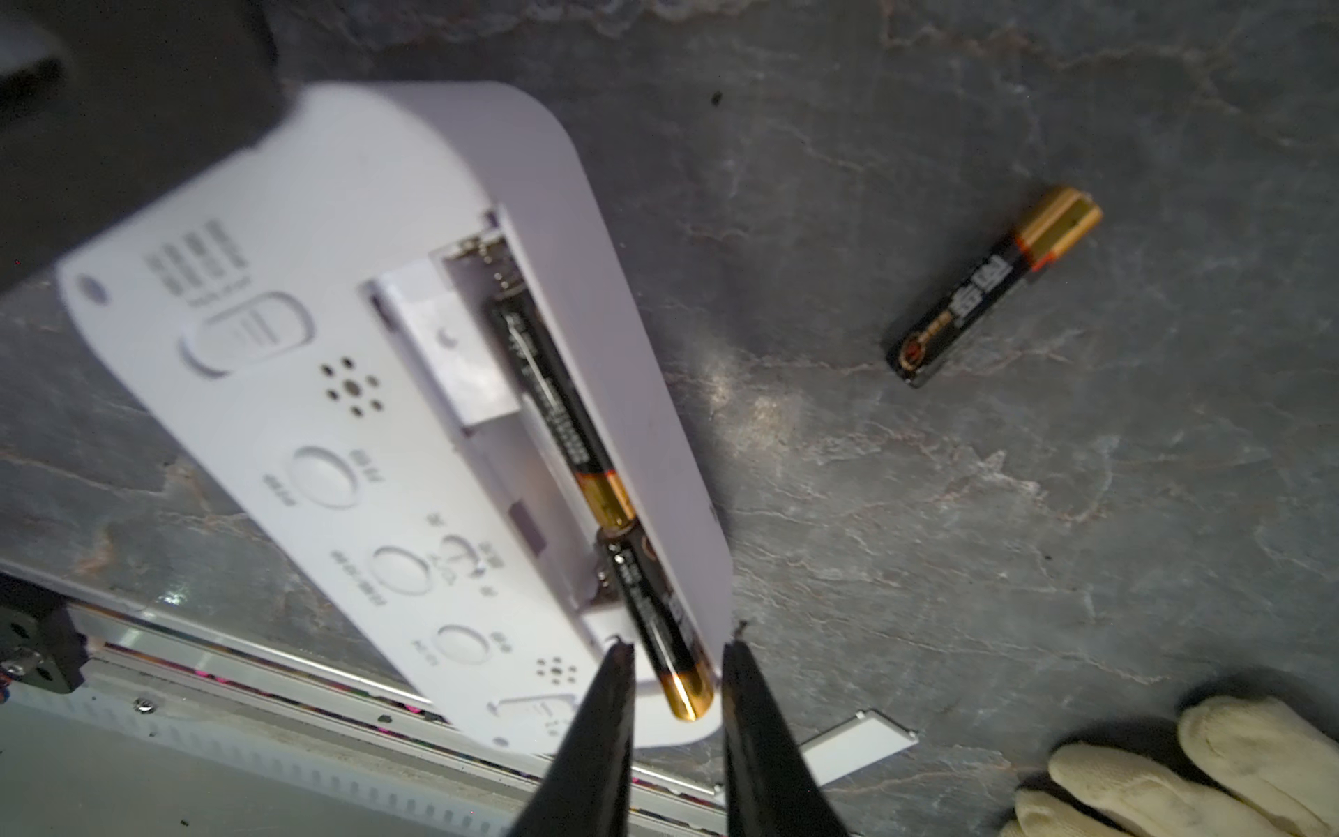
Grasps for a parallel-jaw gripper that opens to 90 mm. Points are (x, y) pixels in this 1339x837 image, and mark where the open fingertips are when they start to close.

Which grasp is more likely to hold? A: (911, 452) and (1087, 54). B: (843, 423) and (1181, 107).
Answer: B

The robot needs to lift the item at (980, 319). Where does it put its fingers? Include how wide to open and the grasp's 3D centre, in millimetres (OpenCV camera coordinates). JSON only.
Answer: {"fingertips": [[921, 239], [1024, 331]], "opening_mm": 32, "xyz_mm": [64, -24, 99]}

